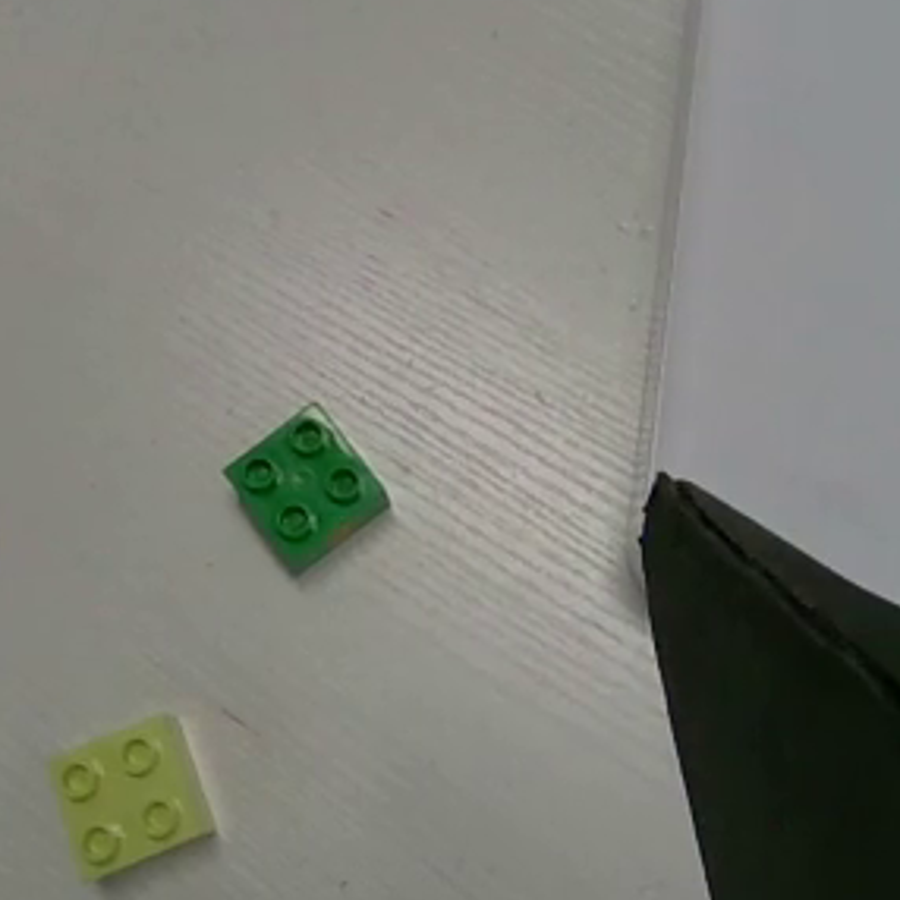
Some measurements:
Is the small green brick at (x=130, y=794) narrow enough to grasp if the fingers open to 8 cm? True or false?
True.
To get the small green brick at (x=130, y=794) to the horizontal middle of the wrist-camera image, which way does it need to be moved sideways?
right
